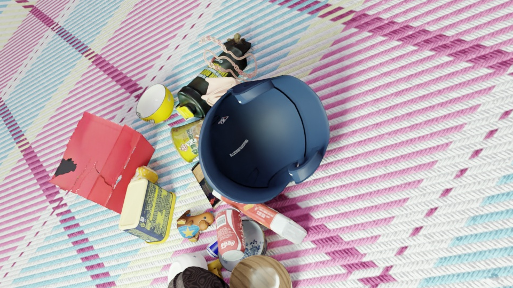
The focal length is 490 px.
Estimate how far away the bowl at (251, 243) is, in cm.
100.8
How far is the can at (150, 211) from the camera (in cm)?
120.6
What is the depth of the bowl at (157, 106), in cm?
141.5
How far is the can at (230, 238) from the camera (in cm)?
98.4
